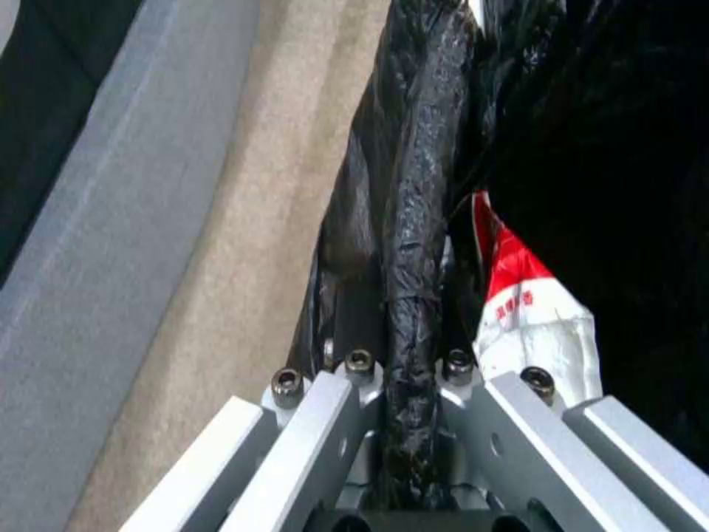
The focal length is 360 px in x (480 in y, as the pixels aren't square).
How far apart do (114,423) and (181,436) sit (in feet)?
0.30

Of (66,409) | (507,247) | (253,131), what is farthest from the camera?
(253,131)

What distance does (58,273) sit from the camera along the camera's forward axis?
33.0cm

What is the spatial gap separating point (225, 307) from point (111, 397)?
0.502 ft

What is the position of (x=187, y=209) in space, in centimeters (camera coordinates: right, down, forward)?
(-22.8, -6.1, 48.6)

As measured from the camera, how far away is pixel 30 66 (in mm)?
296

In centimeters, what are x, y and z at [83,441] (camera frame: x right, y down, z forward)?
(-31.2, 14.7, 40.9)

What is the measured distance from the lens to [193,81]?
1.534 ft

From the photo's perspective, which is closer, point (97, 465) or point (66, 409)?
point (66, 409)

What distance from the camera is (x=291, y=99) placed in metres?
0.60

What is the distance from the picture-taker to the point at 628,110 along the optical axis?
0.581 feet

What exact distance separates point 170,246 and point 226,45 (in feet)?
0.80

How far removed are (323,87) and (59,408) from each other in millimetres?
479

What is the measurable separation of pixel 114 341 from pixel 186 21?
0.996ft

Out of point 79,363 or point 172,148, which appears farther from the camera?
point 172,148

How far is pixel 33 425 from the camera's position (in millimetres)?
344

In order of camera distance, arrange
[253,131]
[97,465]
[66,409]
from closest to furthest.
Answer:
[66,409]
[97,465]
[253,131]

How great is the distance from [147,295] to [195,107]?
19.2cm

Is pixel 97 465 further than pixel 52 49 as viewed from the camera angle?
Yes

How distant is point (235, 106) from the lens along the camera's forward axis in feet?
1.87

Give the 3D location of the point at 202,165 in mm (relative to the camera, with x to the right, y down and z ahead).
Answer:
(-214, -110, 501)

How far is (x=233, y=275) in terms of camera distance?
501 mm

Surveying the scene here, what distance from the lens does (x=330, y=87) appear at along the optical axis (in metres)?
0.60
